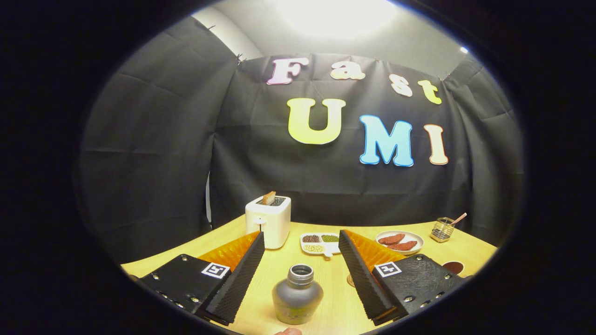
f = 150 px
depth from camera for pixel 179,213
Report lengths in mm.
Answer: 559
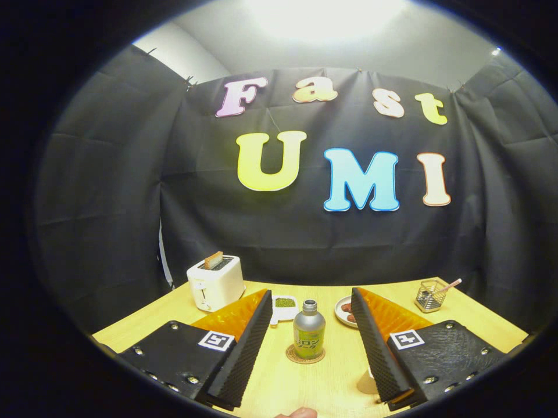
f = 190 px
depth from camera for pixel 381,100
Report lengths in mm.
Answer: 763
